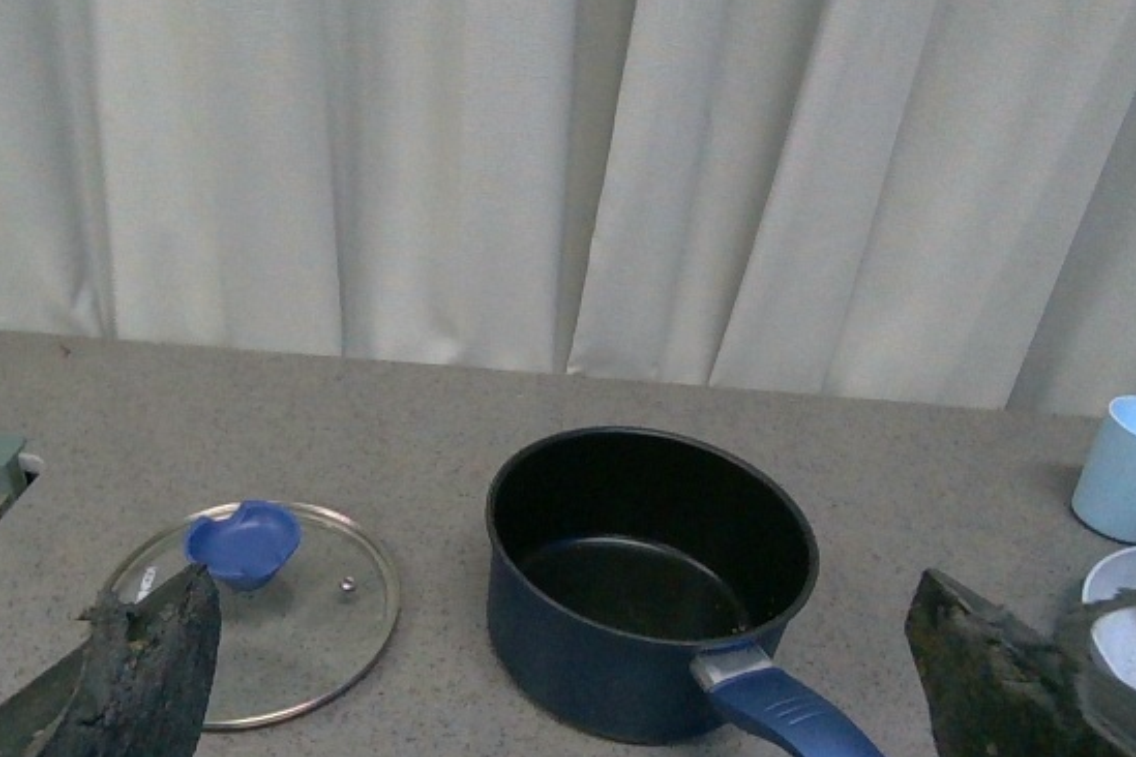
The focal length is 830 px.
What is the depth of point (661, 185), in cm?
61.7
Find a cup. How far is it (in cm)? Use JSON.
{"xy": [1110, 493], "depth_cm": 57.2}
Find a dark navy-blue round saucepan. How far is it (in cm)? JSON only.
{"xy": [654, 565], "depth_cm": 51.3}
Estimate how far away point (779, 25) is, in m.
0.574
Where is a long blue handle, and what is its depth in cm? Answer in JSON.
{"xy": [768, 704], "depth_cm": 33.1}
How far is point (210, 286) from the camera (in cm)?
70.4
